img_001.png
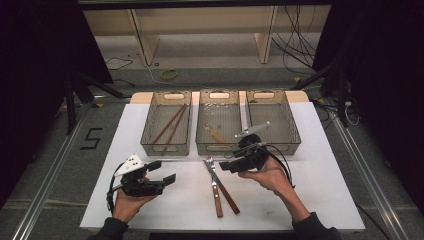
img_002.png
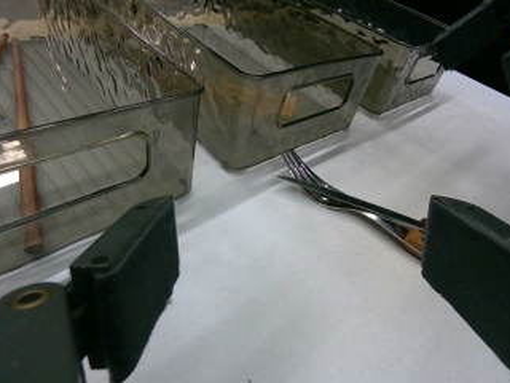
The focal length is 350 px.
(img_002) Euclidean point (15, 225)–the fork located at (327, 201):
18cm
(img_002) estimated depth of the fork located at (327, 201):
25cm
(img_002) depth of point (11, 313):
6cm
